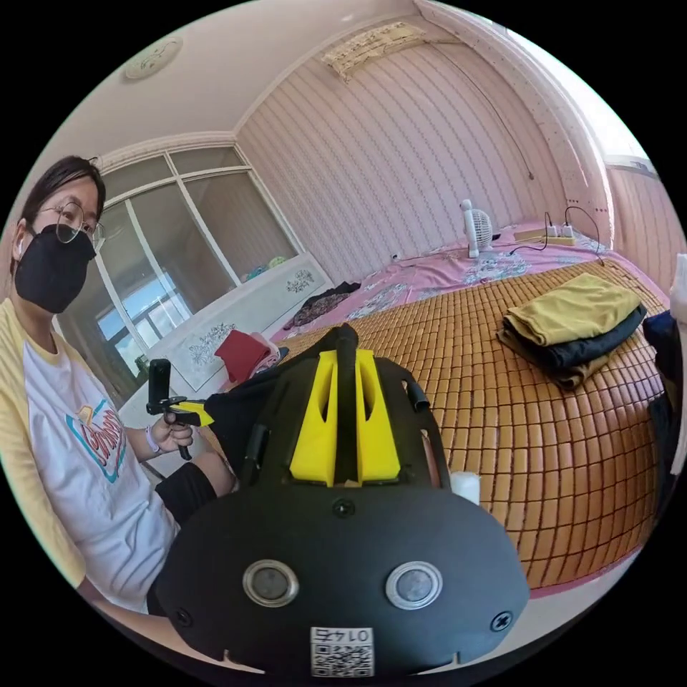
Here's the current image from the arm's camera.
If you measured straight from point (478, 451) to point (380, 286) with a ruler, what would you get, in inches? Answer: The distance is about 43.6 inches.
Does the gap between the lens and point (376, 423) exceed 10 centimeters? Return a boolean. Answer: False
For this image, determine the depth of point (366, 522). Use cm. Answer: Maybe 4.0 centimeters.
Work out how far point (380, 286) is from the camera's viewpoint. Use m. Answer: It's roughly 1.186 meters from the lens.
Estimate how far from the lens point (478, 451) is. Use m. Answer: Estimated at 0.216 meters.
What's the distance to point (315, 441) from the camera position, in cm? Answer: It's about 6.6 centimeters away.
